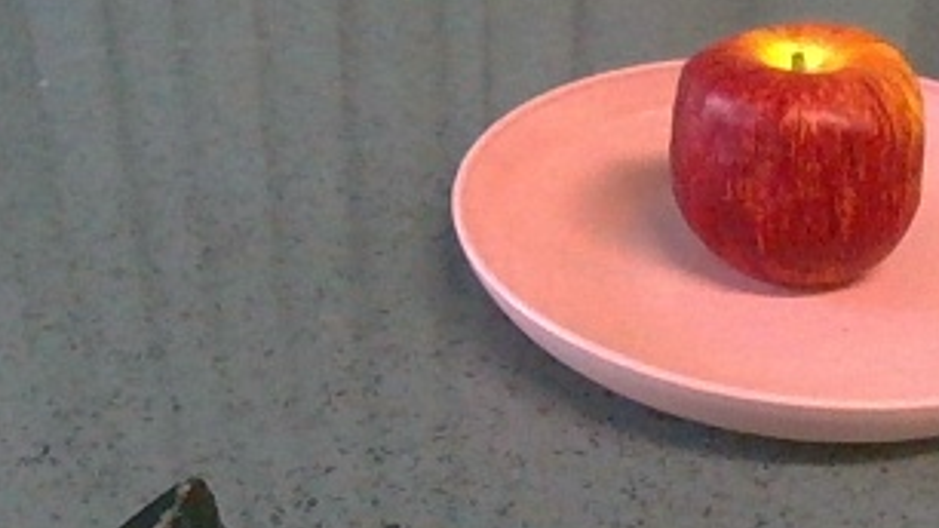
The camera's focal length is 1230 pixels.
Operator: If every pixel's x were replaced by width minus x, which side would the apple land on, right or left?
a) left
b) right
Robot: a
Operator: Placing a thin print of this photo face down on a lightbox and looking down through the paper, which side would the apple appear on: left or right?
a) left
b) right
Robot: a
